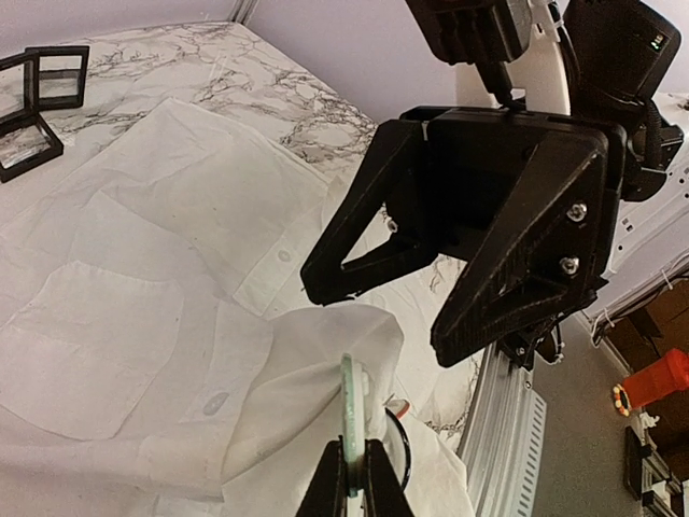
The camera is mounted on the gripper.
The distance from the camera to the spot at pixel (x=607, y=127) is 10 centimetres.
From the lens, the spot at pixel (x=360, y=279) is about 13 centimetres away.
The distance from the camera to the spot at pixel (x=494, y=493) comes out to 30 centimetres.
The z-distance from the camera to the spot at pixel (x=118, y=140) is 30 centimetres.
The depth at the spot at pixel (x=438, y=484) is 27 centimetres.
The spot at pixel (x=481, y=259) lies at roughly 9 centimetres from the camera.
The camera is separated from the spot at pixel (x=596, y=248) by 12 centimetres.
